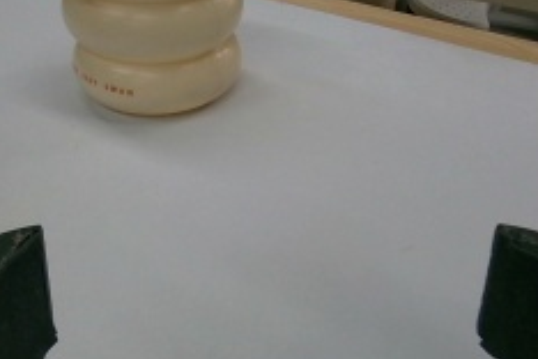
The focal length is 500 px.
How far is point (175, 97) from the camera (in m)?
0.28
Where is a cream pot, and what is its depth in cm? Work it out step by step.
Location: (155, 28)
Edges: (67, 27), (235, 27)
Span in the image = 235 - 67 = 168 px
Real span ≈ 9.0 cm
Distance = focal length * real span / span in the image = 500 * 9.0 / 168 = 26.8 cm
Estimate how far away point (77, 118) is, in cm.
29.0
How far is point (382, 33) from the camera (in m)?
0.38
